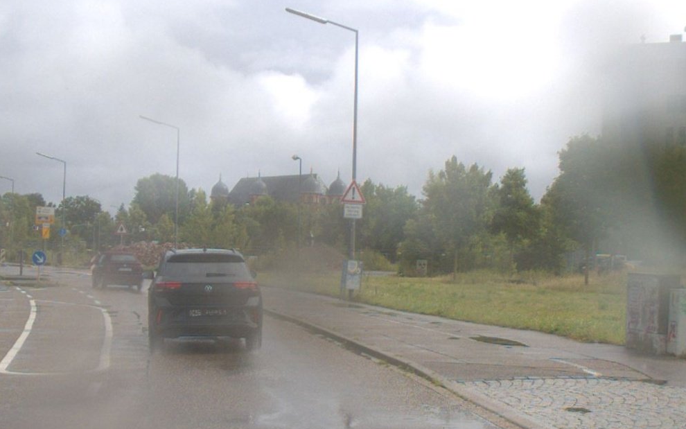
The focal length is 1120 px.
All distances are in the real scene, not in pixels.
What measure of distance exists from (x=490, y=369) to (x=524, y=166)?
62624 millimetres

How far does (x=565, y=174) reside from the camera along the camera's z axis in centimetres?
5241

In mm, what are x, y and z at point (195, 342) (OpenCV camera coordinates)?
(-2184, 1798, 16424)

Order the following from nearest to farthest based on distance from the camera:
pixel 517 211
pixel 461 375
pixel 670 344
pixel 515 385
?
1. pixel 515 385
2. pixel 461 375
3. pixel 670 344
4. pixel 517 211

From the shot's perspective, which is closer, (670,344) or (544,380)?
(544,380)

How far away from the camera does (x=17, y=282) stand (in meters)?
45.1

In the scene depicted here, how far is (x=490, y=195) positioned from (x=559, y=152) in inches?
494

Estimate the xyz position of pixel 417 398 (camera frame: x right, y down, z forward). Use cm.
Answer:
(80, 189, 1201)

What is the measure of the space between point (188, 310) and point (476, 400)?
5.87 metres

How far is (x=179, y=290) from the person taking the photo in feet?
53.9

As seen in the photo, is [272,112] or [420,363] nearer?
[420,363]

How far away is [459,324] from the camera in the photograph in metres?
22.8

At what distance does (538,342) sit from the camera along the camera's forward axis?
18.0 metres

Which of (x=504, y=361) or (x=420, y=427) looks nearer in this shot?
(x=420, y=427)

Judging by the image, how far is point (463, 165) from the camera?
65154 mm

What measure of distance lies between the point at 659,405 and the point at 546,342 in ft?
22.7

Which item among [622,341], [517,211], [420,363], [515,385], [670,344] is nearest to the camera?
[515,385]

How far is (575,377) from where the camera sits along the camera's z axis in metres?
13.2

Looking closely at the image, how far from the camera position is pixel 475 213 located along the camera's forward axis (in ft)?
210

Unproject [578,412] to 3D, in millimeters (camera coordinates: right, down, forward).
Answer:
(2220, 1785, 10620)

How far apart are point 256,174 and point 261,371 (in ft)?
72.2

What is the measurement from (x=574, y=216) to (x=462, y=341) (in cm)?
3570

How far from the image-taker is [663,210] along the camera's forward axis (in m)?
71.2
